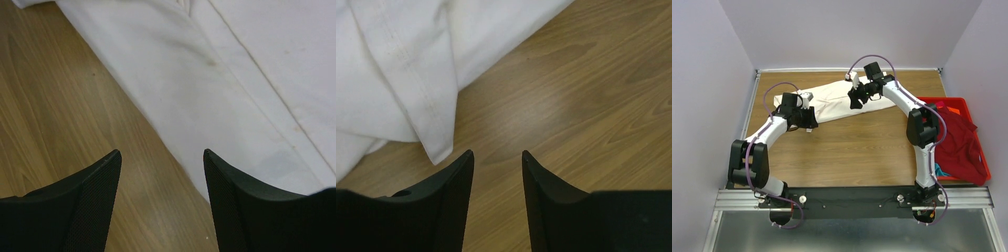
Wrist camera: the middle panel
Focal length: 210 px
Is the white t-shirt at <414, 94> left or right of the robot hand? left
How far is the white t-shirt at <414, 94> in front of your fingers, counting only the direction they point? 56 mm
